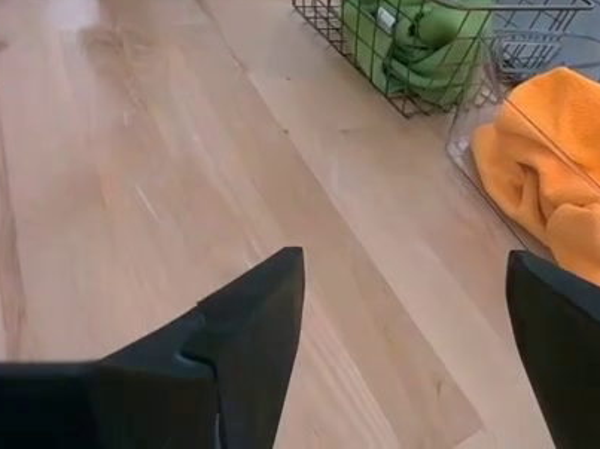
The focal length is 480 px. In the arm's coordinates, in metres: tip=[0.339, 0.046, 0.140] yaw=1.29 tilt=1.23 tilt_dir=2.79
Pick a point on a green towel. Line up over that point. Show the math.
Green towel: at (413, 39)
Going straight down, the gripper lands: below the image
Gap right in the image ≈ 0.054 m
Gap up in the image ≈ 0.362 m
Image right, in the arm's axes = (cos(yaw), sin(yaw)) = (cos(1.29), sin(1.29)) = (0.277, 0.961)
Image up, in the arm's axes = (-sin(yaw), cos(yaw)) = (-0.961, 0.277)
Move = gap right × image right + gap up × image up = 0.054 × (0.277, 0.961) + 0.362 × (-0.961, 0.277) = (-0.333, 0.152) m
Target = tip + move = (0.339, 0.046) + (-0.333, 0.152) = (0.006, 0.198) m
Length of the move = √((-0.333)² + 0.152²) = 0.366 m
Lined up before moving (within 0.02 m)? 0.366 ≥ 0.02, so no
